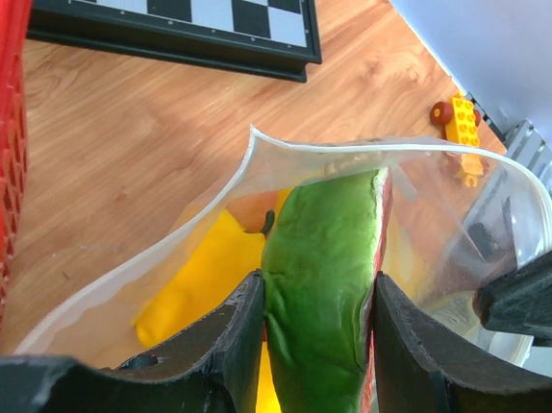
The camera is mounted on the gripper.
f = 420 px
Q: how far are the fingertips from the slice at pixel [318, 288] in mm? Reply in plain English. The distance from the fingertips to the slice at pixel [318, 288] is 21 millimeters.
